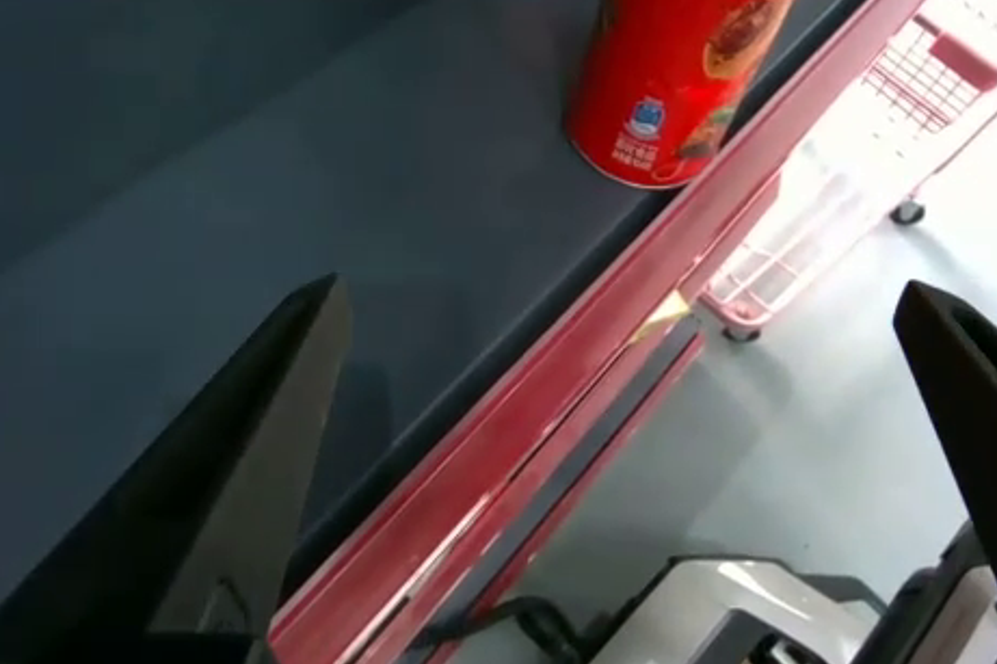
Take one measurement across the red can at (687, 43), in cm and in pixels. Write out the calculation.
Physical span ~ 5.8 cm
Edges: (601, 6), (754, 72)
Span in the image = sqrt((754 - 601)**2 + (72 - 6)**2) = 167 px
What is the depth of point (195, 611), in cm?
7.5
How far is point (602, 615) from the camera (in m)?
1.101
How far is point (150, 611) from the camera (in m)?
0.068
